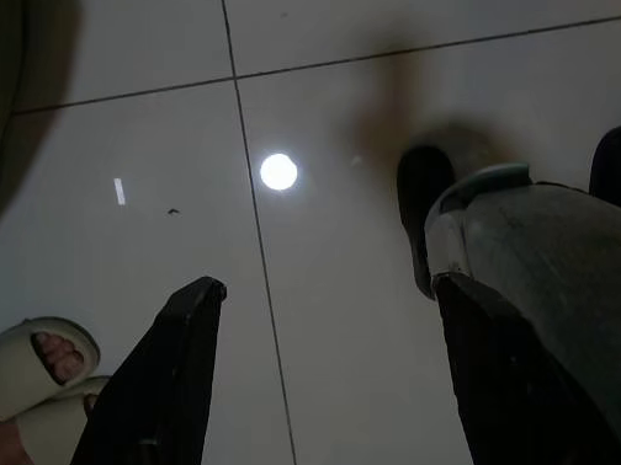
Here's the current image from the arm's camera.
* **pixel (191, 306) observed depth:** 89mm
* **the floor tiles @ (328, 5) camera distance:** 593mm
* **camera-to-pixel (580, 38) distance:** 580mm
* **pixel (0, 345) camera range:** 689mm
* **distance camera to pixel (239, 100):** 625mm
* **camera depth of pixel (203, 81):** 620mm
